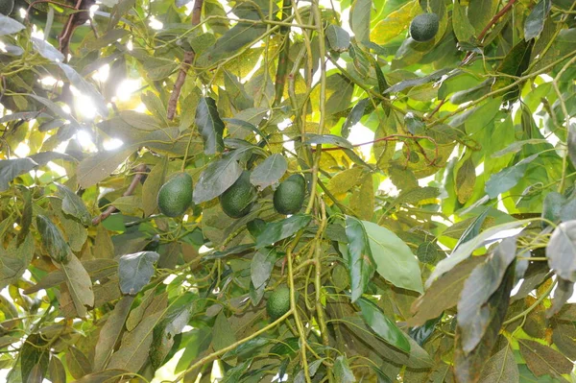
The real-world width of the small unripe avocado near column 238, row 197 is close to 0.2 feet.
The longest side of the small unripe avocado near column 238, row 197 is approximately 0.3 feet.
In this image, the depth of the small unripe avocado near column 238, row 197 is roughly 6.4 feet.
The green leaf near column 482, row 294 is at a depth of 4.6 feet.
